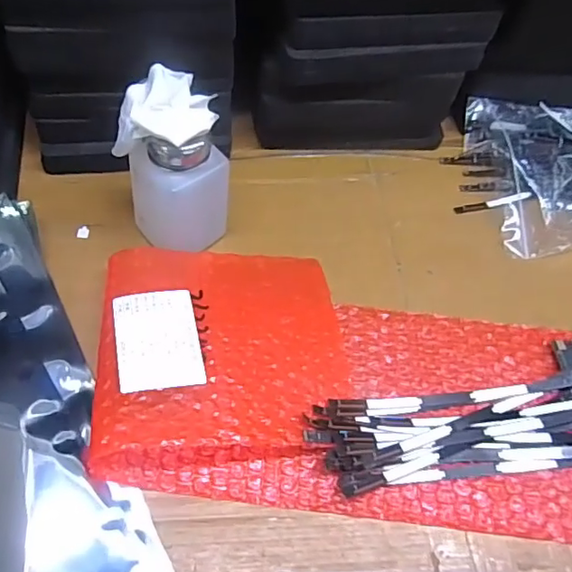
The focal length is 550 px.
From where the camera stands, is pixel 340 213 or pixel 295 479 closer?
pixel 295 479

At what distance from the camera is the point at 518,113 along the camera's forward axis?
50.8cm

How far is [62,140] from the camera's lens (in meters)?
0.427

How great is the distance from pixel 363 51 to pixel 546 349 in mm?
248

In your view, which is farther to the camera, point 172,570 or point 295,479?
point 295,479

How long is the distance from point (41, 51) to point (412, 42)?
0.262m

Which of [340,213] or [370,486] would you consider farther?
[340,213]

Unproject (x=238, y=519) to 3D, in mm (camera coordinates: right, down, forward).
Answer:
(-29, 136, 320)

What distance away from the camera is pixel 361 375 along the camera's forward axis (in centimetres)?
37.5

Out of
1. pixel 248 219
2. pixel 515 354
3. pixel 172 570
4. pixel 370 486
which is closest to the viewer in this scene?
pixel 172 570

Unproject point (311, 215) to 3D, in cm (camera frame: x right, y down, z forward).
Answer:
(1.8, -5.7, 45.6)

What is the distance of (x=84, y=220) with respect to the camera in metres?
0.416

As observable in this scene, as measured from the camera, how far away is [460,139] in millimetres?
506

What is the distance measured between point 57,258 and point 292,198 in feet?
0.637

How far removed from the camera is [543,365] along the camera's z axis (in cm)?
40.1

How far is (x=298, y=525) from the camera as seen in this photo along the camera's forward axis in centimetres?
32.4

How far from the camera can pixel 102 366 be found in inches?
12.71

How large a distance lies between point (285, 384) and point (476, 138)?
0.975 ft

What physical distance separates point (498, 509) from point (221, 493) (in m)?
0.164

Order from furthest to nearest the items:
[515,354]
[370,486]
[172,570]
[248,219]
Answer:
1. [248,219]
2. [515,354]
3. [370,486]
4. [172,570]

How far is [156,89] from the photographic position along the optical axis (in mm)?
339

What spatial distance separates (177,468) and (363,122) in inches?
12.22

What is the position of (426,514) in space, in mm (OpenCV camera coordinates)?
(80, 135, 338)
